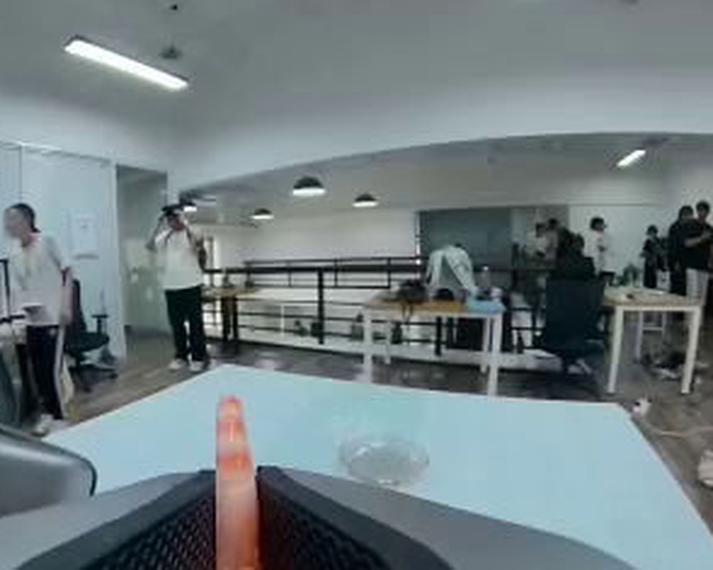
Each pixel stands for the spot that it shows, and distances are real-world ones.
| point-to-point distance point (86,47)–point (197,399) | 8.6 feet |
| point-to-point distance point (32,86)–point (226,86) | 6.9 feet |
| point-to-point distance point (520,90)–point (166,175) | 12.6 feet |
